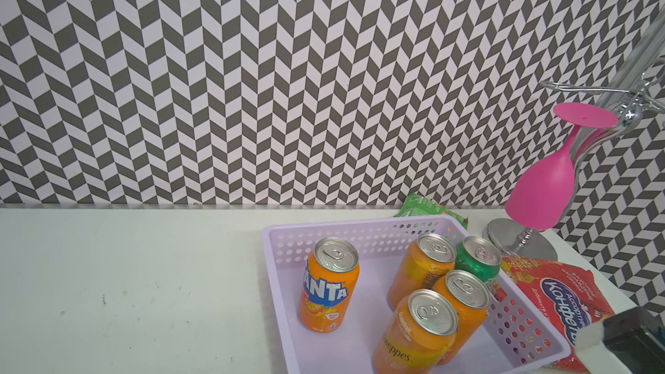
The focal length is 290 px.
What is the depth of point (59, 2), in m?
0.345
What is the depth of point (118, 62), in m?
0.393
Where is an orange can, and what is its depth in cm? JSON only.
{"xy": [430, 255], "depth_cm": 37.6}
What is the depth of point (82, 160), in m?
0.457
